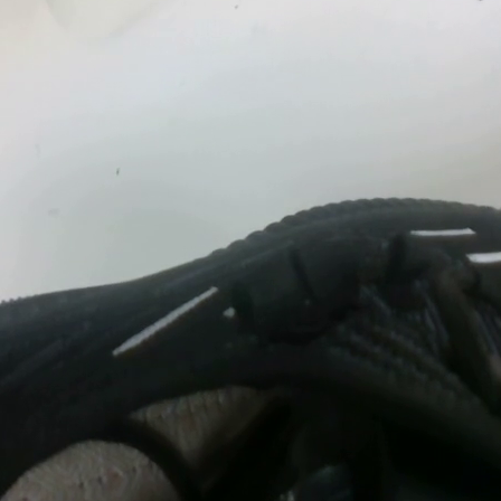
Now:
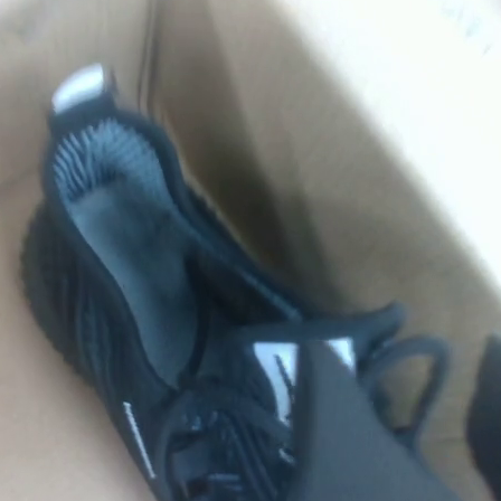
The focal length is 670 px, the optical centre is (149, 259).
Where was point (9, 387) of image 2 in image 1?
out of view
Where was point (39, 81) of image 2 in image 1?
out of view
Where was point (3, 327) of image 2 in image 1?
out of view
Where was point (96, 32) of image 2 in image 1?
out of view
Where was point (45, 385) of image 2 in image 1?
out of view
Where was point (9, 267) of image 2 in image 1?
out of view
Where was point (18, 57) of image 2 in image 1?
out of view
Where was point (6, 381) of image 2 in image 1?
out of view
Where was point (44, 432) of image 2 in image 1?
out of view
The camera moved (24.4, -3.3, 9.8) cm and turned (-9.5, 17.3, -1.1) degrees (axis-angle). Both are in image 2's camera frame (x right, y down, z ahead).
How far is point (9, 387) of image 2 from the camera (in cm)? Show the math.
Match in image 1: out of view, so can't triangulate
Depth ≈ 28.3 cm
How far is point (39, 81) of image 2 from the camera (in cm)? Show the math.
Match in image 1: out of view, so can't triangulate
Depth ≈ 23.1 cm
